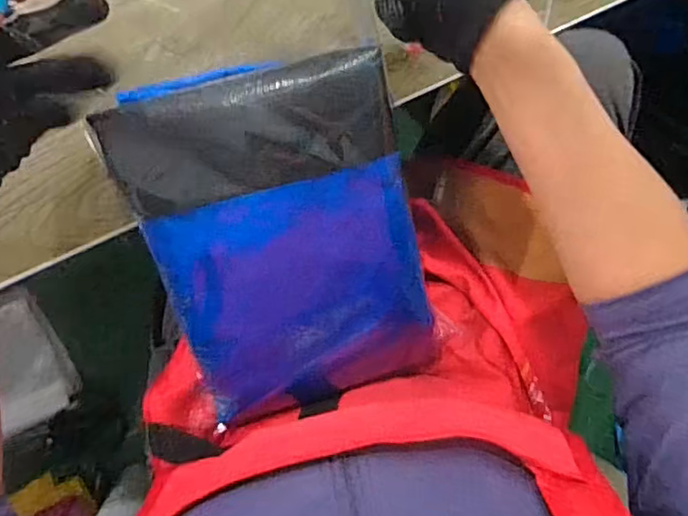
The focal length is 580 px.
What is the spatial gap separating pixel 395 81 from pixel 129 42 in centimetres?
19.8

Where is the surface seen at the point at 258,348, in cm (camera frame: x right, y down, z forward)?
(-6.4, 6.8, 42.9)

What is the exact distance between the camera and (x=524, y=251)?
18.35 inches

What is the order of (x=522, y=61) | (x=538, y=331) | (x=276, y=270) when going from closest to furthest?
(x=522, y=61) → (x=276, y=270) → (x=538, y=331)

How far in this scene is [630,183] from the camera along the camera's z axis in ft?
1.049

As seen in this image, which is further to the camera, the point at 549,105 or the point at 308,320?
the point at 308,320

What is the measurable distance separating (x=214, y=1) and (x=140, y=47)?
6.4 cm

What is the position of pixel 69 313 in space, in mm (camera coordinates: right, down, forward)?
(-417, 84, 875)

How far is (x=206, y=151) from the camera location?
350 millimetres

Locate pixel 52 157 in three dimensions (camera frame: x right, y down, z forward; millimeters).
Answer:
(-216, -75, 427)

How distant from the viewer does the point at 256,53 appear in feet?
1.450

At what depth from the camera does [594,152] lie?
315 millimetres

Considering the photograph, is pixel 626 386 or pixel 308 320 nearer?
pixel 626 386

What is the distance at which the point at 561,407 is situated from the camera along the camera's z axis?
21.11 inches

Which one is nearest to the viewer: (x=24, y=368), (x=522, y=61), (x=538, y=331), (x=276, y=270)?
(x=522, y=61)

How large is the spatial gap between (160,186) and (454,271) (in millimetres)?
262

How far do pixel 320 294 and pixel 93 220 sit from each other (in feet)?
0.591

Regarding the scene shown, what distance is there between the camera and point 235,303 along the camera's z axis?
0.408 meters

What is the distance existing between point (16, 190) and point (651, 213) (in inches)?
16.82

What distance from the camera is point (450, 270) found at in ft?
1.647

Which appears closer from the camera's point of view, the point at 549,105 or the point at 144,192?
the point at 549,105

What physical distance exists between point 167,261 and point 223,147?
0.277 ft

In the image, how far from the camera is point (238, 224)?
0.376 metres
